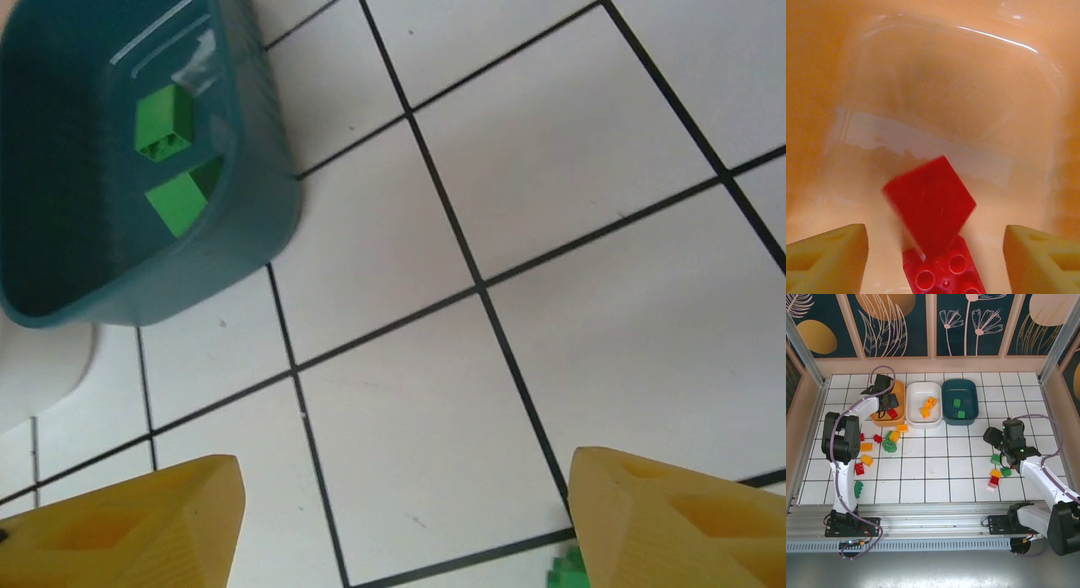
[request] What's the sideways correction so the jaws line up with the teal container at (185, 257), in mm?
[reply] 90 left
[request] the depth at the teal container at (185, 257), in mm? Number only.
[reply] 203
